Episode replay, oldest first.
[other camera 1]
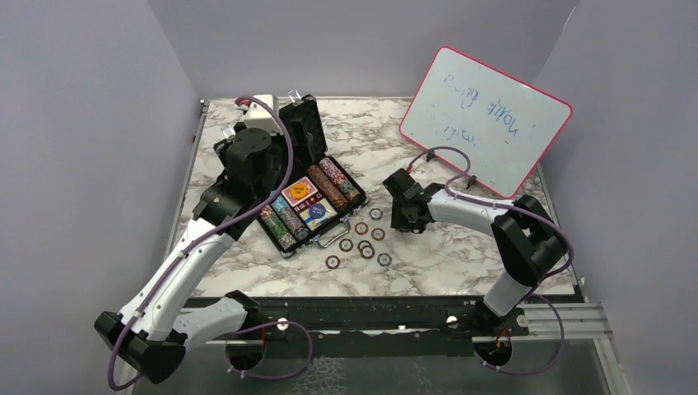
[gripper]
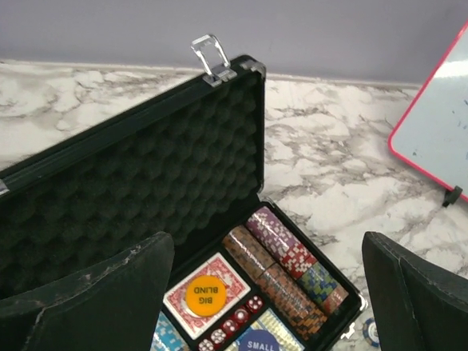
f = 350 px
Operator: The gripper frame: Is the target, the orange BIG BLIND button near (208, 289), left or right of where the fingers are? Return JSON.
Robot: {"value": "left"}
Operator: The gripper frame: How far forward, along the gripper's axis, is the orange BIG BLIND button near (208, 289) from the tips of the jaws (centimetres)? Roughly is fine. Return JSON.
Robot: {"value_cm": 10}
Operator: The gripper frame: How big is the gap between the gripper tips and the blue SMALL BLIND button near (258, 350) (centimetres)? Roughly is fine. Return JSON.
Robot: {"value_cm": 29}
